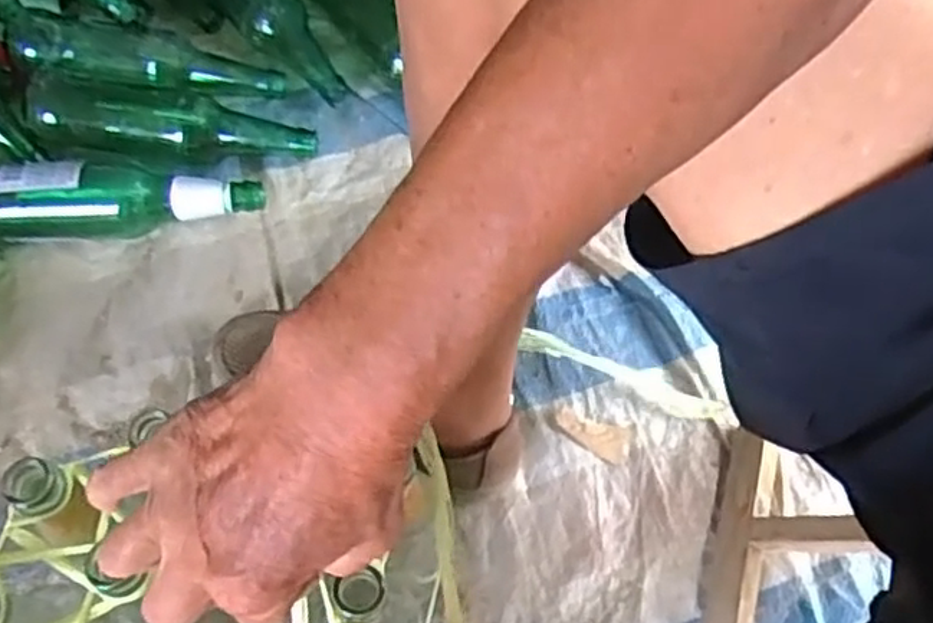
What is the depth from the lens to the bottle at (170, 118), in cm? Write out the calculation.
Opposite edges: (24, 102), (317, 146)
Actual size parallel to the image plane: about 27.8 cm
Size in pixels = sqrt((317 - 24)^2 + (146 - 102)^2) = 296 px
Focal length: about 850 px
Distance from the camera = focal length * actual size / size in pixels = 850 * 27.8 / 296 = 79.8 cm
